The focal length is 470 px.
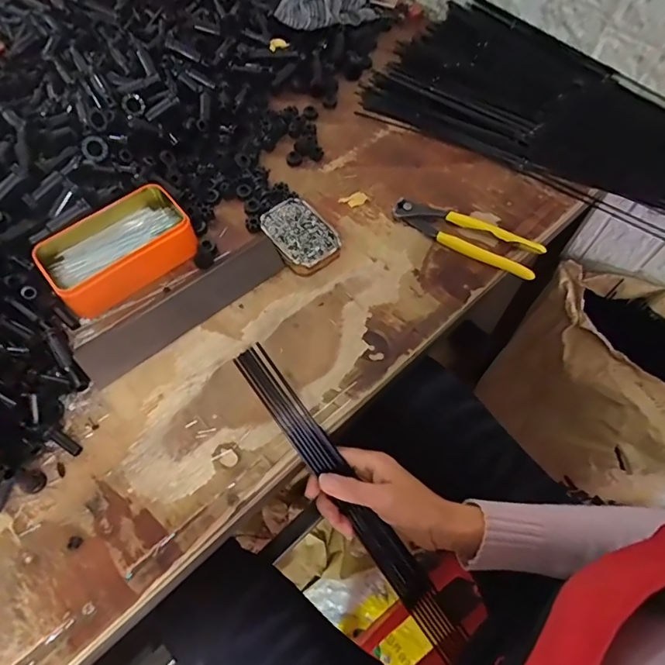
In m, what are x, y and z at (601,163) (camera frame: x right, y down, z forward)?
(0.327, -0.206, 0.566)

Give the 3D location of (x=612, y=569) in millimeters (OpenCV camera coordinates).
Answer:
(174, 147, 290)

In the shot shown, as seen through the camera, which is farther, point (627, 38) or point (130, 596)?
point (627, 38)

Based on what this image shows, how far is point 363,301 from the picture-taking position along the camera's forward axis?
0.482m

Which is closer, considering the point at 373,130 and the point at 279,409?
the point at 279,409

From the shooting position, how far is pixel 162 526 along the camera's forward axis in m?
0.380

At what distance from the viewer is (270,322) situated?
0.474 metres

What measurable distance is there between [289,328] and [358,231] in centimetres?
13.9

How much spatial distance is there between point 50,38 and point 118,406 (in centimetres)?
54.3

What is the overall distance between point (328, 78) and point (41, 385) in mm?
501

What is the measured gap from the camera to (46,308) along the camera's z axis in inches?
18.30

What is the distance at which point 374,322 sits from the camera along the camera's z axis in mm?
470

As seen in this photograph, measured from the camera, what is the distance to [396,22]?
68.5 cm

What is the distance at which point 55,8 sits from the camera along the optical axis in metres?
0.661

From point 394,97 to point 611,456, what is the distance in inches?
21.32

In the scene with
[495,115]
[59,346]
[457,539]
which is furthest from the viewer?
[495,115]

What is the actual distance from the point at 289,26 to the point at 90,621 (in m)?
0.690

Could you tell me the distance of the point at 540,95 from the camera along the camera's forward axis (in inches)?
22.37

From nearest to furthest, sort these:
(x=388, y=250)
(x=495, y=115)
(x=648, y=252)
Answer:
(x=388, y=250)
(x=495, y=115)
(x=648, y=252)

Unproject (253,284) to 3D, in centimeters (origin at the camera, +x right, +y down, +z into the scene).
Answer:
(-7.9, -4.8, 46.6)

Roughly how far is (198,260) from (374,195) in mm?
213

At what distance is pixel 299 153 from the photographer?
0.568 meters

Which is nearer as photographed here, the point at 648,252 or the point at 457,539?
the point at 457,539
